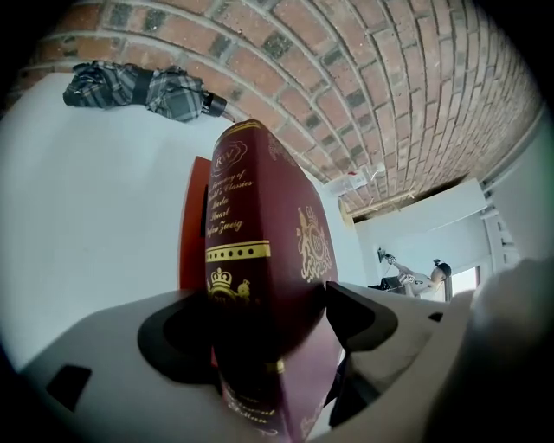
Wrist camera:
Is the spot at pixel (190, 128) or is the spot at pixel (186, 177) the farther one from the camera? When the spot at pixel (190, 128) and the spot at pixel (186, 177) are compared by camera distance, the farther is the spot at pixel (190, 128).
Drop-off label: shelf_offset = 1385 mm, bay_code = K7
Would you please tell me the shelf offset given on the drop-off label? 1385 mm
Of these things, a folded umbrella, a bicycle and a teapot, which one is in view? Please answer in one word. Umbrella
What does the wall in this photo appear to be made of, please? Brick
Which of the two, the red book at (192, 227) or the spot at pixel (336, 108), is further from the camera? Of the pair the red book at (192, 227) and the spot at pixel (336, 108), the one farther out is the spot at pixel (336, 108).
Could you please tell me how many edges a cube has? 12 edges
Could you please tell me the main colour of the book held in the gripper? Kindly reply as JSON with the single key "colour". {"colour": "maroon"}
